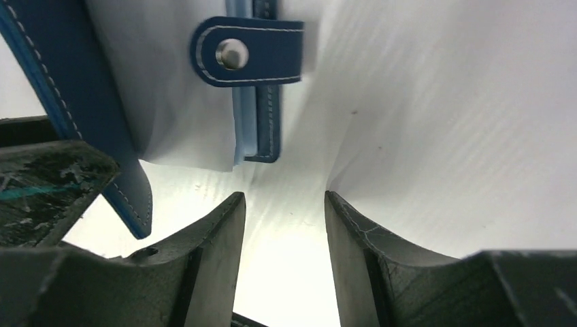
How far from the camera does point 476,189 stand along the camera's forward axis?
136mm

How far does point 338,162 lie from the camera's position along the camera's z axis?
142 millimetres

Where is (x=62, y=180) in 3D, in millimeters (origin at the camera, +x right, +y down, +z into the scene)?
(-57, 4, 74)

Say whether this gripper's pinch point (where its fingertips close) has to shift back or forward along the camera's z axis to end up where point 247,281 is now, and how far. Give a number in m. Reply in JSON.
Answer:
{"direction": "forward", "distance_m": 0.047}

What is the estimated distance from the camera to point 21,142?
8.8 centimetres

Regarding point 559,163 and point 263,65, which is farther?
point 559,163

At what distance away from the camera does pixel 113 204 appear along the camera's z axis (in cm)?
11.2

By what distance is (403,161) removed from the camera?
136 millimetres

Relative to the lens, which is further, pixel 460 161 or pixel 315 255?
pixel 315 255

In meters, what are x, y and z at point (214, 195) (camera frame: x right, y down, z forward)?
(-0.041, 0.018, 0.167)

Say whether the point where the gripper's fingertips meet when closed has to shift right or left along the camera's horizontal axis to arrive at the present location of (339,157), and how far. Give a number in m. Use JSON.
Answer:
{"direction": "right", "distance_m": 0.027}

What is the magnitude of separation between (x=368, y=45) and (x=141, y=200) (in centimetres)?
12.0

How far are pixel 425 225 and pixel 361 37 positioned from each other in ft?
0.320

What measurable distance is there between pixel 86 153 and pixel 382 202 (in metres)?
0.126

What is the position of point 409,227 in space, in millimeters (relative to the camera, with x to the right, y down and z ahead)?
(64, 32, 152)

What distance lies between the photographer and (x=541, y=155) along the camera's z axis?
123 millimetres

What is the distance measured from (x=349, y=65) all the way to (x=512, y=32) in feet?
0.191

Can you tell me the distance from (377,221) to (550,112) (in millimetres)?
85

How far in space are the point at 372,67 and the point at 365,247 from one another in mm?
75

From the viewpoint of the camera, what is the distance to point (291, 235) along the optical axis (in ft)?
0.557

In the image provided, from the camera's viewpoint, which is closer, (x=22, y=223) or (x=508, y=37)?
(x=22, y=223)

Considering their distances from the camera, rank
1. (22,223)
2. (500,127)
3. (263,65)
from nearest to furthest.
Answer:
(22,223) < (263,65) < (500,127)

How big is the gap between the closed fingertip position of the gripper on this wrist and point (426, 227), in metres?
0.075

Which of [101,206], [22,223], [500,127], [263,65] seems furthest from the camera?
[101,206]

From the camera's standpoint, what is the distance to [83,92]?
0.102 metres

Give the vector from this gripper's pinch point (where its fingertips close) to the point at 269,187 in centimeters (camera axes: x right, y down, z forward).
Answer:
(-0.8, -0.5, 0.7)

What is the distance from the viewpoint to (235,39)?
9.0 centimetres
